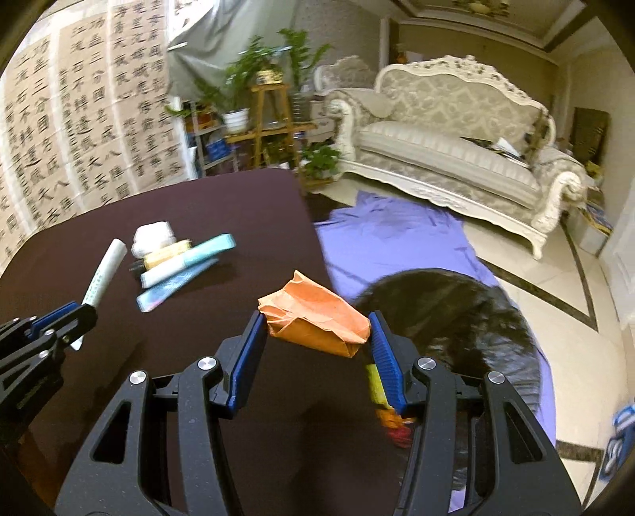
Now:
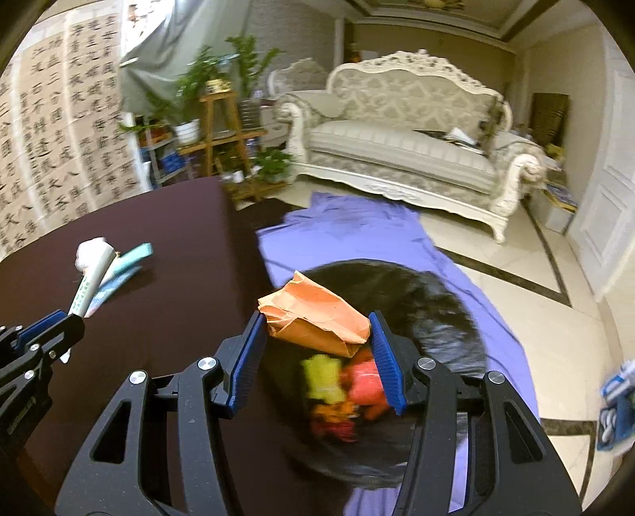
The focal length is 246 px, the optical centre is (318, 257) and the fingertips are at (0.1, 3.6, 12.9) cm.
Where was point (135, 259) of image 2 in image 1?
[212, 251]
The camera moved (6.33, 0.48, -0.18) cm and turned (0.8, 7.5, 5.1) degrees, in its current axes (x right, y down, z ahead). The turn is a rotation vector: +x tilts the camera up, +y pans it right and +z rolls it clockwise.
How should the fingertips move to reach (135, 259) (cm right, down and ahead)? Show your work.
In image 1: (212, 251)
Lens distortion: too large to triangulate
Depth ≈ 19.8 cm
Right of the camera ≈ -18.6 cm
Down from the camera ≈ 0.2 cm
Offset = (right, down, depth) − fingertips = (-18.6, 0.2, 19.8) − (0.1, 3.6, 12.9) = (-18.7, -3.4, 6.9) cm
Would the fingertips close on that exact spot? no
